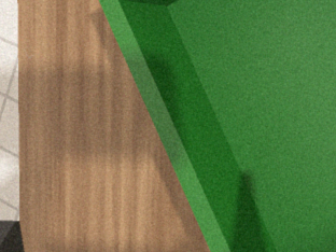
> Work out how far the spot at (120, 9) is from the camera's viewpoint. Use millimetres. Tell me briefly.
The spot at (120, 9) lies at roughly 169 mm from the camera.
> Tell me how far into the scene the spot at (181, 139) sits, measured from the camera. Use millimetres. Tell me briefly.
Relative to the camera, the spot at (181, 139) sits at a depth of 169 mm.
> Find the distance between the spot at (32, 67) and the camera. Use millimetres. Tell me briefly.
The range from the camera to the spot at (32, 67) is 232 mm.
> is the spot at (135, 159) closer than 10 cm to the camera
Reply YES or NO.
NO
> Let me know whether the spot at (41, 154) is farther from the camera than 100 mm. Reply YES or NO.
YES
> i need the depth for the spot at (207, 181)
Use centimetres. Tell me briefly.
Along the camera's viewing axis, the spot at (207, 181) is 17.3 cm out.
